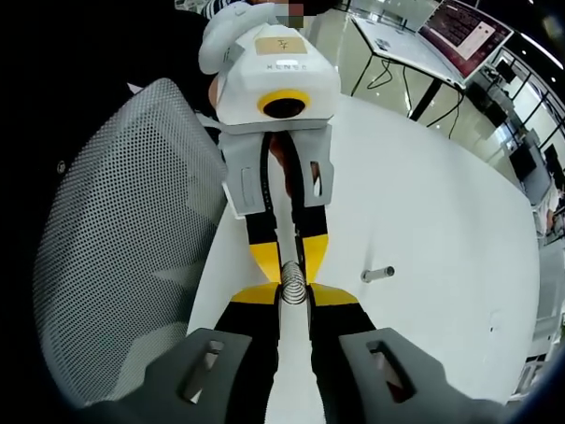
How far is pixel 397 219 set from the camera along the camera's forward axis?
28.5 centimetres

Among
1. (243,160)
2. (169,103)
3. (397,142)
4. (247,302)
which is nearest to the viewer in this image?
(247,302)

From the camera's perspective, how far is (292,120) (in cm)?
11.7

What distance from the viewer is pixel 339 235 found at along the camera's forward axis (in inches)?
10.43

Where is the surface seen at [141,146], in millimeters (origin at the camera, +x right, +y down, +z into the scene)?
(-137, -62, 149)

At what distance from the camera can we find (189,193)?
0.739 ft

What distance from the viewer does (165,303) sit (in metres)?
0.20

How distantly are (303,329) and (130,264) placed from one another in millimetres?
209

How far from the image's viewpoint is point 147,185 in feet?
0.55

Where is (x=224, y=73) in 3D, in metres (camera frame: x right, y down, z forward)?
(-0.032, -0.075, 0.085)

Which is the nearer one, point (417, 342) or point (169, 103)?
point (169, 103)

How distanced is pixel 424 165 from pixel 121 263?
53.1 cm

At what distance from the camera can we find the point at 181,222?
0.726 feet

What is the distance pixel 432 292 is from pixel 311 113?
1.067 feet

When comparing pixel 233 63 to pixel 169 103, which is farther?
pixel 169 103

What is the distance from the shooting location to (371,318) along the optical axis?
0.22m

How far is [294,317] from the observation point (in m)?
0.21

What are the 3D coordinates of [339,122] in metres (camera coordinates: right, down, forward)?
(0.115, -0.181, 0.363)

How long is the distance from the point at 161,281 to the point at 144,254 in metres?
0.04

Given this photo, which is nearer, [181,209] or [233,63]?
[233,63]

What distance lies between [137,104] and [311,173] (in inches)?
6.73

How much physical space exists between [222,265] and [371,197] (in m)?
0.24

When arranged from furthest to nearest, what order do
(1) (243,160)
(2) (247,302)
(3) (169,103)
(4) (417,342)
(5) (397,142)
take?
(5) (397,142), (4) (417,342), (3) (169,103), (1) (243,160), (2) (247,302)
